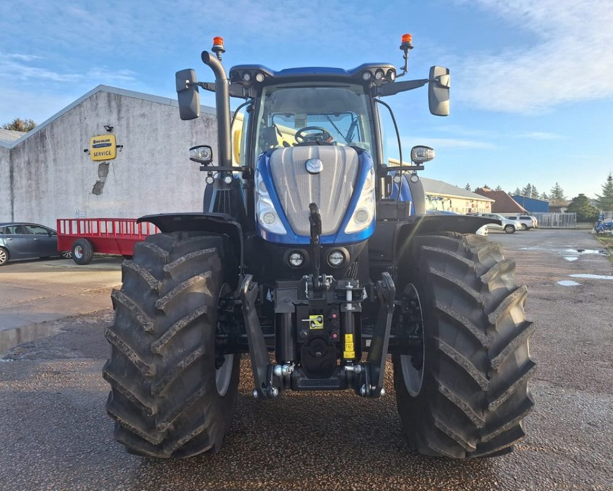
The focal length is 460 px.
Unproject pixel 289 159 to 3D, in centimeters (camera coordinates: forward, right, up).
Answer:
(294, -11, 55)

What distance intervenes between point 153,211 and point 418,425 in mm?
16488

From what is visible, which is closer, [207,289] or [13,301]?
[207,289]

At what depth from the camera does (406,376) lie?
303 centimetres

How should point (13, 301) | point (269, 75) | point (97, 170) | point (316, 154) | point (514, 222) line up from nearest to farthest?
point (316, 154) < point (269, 75) < point (13, 301) < point (97, 170) < point (514, 222)

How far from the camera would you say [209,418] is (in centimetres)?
252

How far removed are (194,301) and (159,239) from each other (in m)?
0.55

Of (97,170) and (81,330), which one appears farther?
(97,170)

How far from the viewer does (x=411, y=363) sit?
3.07 meters

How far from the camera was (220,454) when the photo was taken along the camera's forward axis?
2.89 metres

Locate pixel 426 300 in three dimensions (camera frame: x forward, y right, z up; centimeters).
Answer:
(258, 68, -31)

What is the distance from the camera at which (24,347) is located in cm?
559

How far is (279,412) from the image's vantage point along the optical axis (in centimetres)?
354

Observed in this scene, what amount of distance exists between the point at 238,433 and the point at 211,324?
3.42ft

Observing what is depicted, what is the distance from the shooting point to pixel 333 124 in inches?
159

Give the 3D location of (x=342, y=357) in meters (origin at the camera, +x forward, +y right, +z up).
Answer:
(2.64, 0.21, -0.65)

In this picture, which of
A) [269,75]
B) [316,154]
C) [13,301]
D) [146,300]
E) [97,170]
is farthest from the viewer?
[97,170]

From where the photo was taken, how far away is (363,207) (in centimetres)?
288

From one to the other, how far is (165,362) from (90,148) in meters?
19.0

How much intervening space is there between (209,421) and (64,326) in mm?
5085

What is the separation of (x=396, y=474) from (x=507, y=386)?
33.4 inches

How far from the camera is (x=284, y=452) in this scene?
2932mm

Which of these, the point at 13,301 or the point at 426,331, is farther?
the point at 13,301
